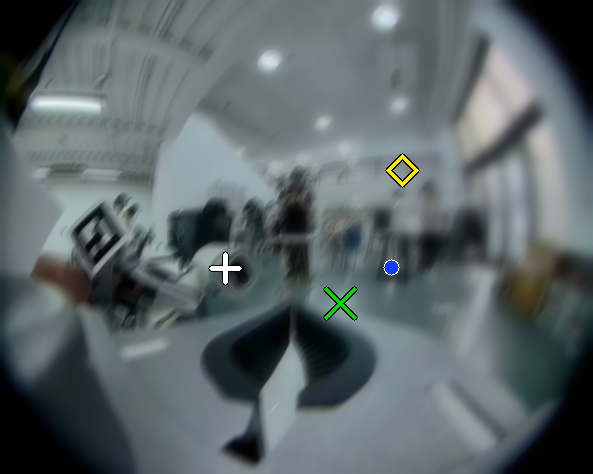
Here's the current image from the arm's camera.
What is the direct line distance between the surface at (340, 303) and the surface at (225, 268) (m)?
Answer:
1.45 m
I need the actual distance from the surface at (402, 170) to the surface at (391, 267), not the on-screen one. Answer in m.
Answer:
4.03 m
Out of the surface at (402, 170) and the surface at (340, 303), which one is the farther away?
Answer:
The surface at (402, 170)
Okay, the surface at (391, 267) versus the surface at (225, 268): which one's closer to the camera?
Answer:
The surface at (225, 268)
